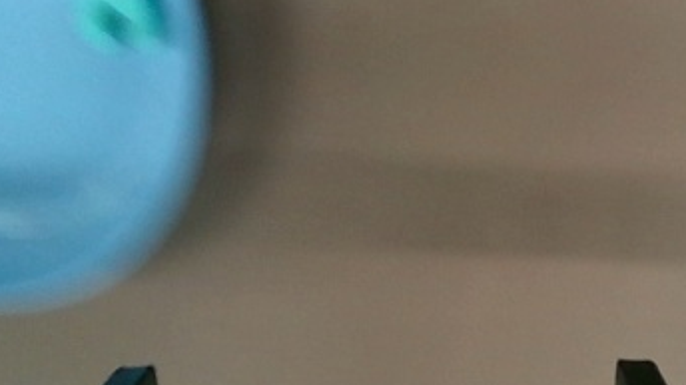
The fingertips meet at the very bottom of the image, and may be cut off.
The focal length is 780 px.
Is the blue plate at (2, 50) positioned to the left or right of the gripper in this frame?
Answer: left
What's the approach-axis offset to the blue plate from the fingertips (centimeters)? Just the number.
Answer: 8.5
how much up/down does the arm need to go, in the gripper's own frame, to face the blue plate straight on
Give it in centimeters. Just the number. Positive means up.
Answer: 6.7
